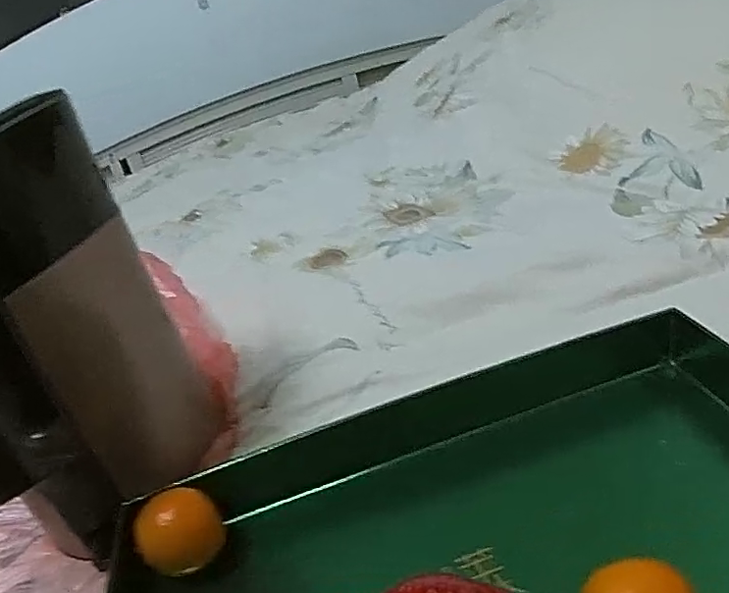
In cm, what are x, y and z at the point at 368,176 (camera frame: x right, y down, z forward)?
(0.2, -15.0, 74.0)

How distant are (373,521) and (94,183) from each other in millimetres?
216

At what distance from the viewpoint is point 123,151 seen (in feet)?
6.30

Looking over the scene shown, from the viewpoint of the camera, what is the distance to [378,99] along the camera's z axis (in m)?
1.13

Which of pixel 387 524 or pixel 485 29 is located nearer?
pixel 387 524

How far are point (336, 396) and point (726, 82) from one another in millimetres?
524

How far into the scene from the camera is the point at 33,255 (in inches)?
9.79

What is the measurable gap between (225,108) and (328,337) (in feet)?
5.69

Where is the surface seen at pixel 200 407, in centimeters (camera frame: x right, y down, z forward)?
(-9.7, 6.2, 34.4)

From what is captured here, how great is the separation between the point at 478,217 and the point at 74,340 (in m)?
0.36

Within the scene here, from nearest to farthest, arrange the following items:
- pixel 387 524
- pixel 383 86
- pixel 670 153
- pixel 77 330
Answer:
pixel 387 524
pixel 77 330
pixel 670 153
pixel 383 86

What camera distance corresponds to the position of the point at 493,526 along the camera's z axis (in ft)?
0.74

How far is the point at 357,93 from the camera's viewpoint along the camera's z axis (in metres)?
1.35

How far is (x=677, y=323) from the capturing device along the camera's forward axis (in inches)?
11.15

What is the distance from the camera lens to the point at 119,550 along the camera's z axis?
23.5cm

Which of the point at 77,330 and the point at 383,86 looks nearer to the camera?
the point at 77,330

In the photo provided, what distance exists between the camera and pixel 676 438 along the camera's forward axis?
0.24m

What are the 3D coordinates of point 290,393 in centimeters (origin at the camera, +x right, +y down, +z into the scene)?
(-4.5, 5.7, 36.0)

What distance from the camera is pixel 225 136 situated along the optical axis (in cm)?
139.9

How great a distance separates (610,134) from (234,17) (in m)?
1.60

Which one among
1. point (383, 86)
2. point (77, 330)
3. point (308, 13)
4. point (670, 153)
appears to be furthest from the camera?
point (308, 13)

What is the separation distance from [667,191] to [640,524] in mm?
352

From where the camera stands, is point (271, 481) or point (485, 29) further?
point (485, 29)
